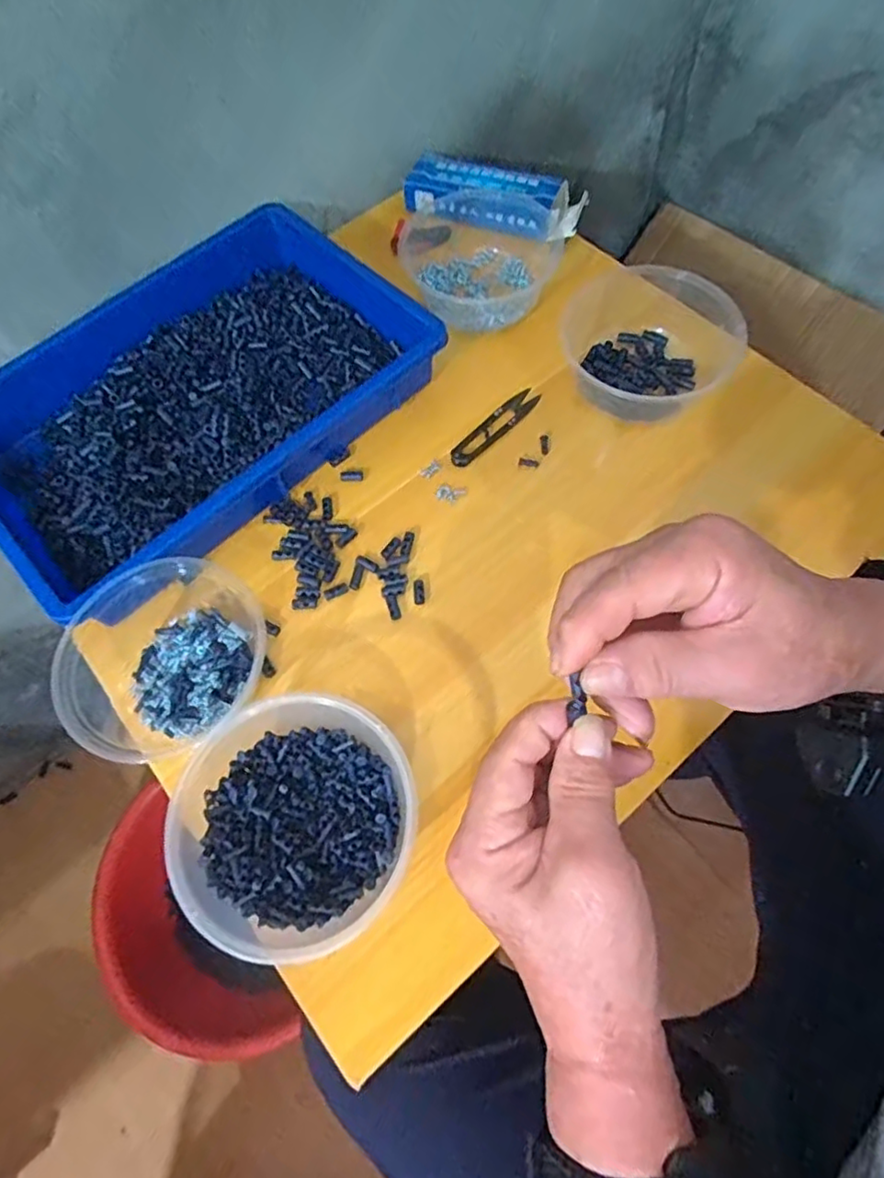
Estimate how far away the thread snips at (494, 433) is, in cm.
52.7
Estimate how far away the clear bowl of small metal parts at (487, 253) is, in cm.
58.0
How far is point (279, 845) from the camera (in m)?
0.355
